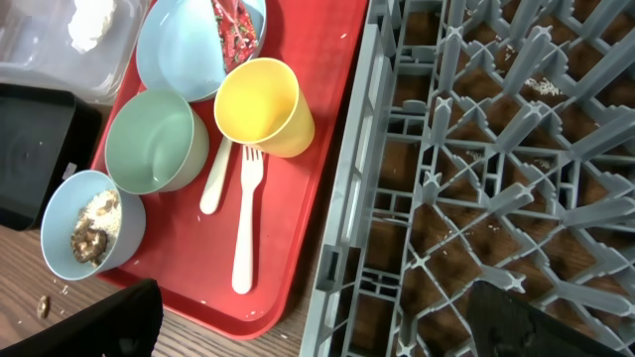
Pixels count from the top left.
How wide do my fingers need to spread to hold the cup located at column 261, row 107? 3.4 inches
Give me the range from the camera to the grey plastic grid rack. 11.5 inches
